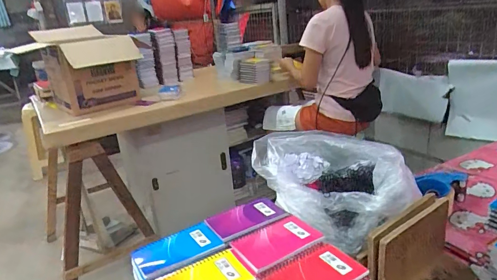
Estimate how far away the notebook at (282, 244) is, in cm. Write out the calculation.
Opposite edges: (240, 259), (311, 226)
Real size ≈ 12.7 cm
Apparent size = √((311 - 240)² + (259 - 226)²) = 78 px
Focal length ≈ 360 px
Distance from the camera = focal length · real size / apparent size = 360 · 12.7 / 78 = 58.6 cm
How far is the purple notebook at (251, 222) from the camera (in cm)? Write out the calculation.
Opposite edges: (205, 222), (288, 214)
Real size ≈ 15.3 cm
Apparent size = √((288 - 205)² + (222 - 214)²) = 83 px
Distance from the camera = focal length · real size / apparent size = 360 · 15.3 / 83 = 66.4 cm
